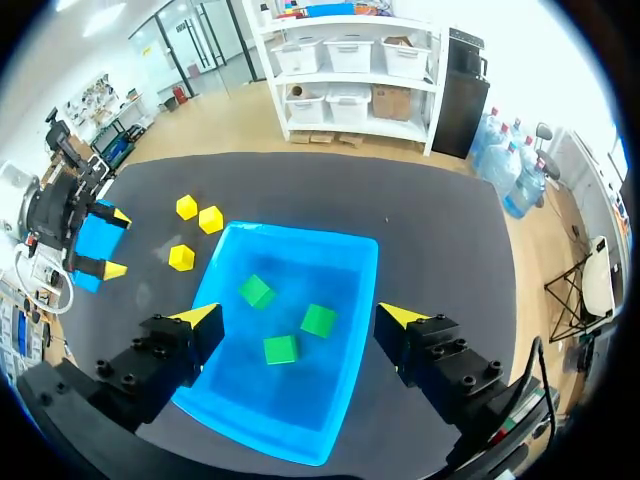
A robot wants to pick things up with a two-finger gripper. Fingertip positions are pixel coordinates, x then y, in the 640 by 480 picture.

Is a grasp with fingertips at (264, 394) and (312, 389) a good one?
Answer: No

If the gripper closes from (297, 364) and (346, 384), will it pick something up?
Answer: No

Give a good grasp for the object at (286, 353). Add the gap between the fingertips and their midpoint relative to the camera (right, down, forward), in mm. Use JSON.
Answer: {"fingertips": [[257, 350], [316, 347]], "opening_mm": 71, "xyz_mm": [-25, 133, 215]}

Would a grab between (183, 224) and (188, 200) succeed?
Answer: Yes

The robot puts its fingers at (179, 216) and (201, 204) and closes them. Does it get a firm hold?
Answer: Yes

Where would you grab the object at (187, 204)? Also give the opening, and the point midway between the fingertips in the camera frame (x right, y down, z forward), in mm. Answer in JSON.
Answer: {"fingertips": [[180, 218], [200, 208]], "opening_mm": 51, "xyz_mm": [-222, -38, 355]}

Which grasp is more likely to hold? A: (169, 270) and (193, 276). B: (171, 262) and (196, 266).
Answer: B

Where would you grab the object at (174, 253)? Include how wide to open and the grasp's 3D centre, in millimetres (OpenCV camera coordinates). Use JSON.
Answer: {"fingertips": [[182, 281], [186, 242]], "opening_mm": 72, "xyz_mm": [-202, 45, 303]}

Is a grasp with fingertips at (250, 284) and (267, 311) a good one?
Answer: No

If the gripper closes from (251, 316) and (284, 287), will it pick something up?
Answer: Yes

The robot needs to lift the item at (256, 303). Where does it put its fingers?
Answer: [[255, 316], [269, 276]]

